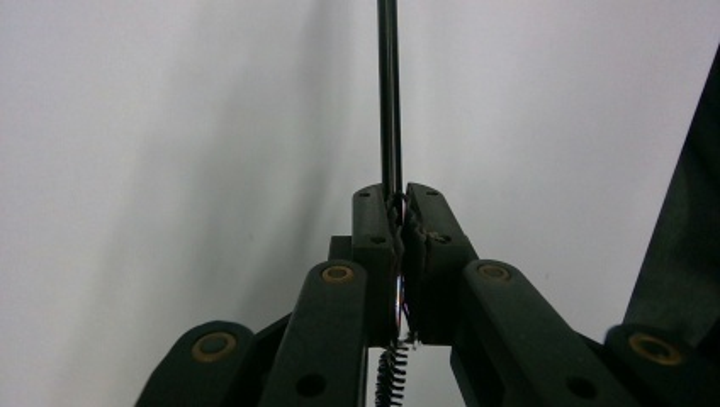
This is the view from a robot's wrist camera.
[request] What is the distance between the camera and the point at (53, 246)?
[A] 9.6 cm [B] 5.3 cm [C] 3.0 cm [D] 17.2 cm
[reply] D
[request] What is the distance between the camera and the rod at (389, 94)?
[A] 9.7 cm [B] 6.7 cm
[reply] A
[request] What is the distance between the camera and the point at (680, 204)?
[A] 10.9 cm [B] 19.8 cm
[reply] B
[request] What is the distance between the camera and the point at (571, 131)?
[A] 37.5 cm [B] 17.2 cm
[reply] B
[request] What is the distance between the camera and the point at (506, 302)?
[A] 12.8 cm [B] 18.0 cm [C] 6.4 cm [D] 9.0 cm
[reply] C
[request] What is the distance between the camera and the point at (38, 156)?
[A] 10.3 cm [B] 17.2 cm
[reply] B
